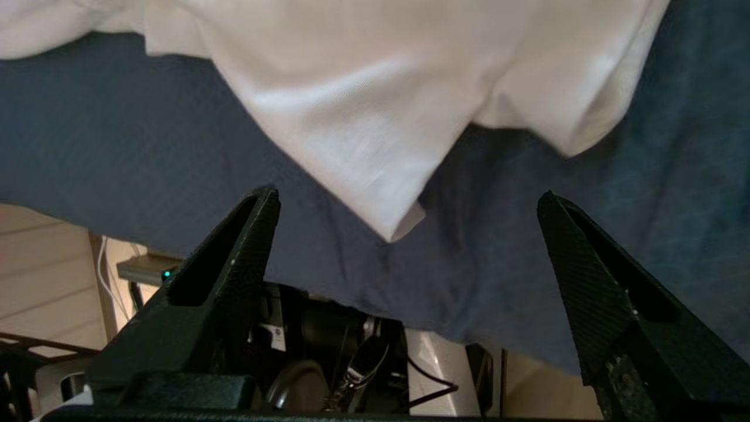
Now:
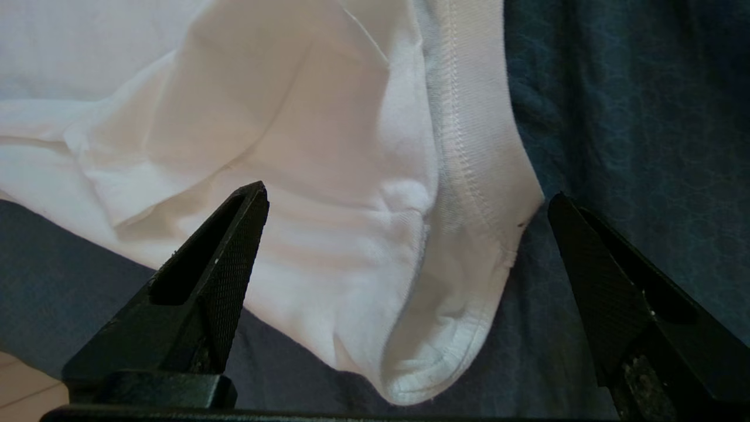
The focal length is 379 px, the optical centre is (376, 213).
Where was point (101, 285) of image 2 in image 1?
[131, 97]
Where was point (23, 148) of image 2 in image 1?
out of view
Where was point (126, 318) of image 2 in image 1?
on the gripper
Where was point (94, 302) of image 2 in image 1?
[125, 120]
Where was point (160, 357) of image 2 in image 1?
on the gripper
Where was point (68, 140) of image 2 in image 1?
out of view
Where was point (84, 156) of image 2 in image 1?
out of view
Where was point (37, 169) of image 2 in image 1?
out of view
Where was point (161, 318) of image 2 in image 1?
on the gripper
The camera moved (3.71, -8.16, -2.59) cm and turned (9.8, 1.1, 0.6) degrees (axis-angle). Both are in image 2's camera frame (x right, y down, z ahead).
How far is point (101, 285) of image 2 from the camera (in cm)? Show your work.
Same point in image 1: (131, 97)
Lens distortion: small
Without the rotation = (131, 97) rotated by (-9.8, -1.1, -0.6) degrees = (129, 167)
Disparity in y = 167 - 285 = -118 px
Pixels from centre = 167 - 213 = -46 px
Depth = (focal length * move down - pixels from centre * move ahead) / disparity = (379 * (-8.16) - (-46) * (-2.59)) / (-118) = (-3092.64 - 119.14) / (-118) = -3211.78 / (-118) = 27.2 cm
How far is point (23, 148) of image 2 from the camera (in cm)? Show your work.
Same point in image 1: out of view, so can't triangulate
Depth: about 26.0 cm
